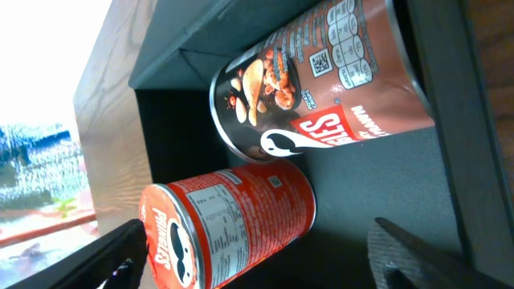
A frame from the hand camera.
Estimate how far from the lens the red can @ 222,217 is. Answer in cm. 13.6 cm.
In which lateral direction, left or right, does the red can @ 222,217 sit relative to the gripper? Left.
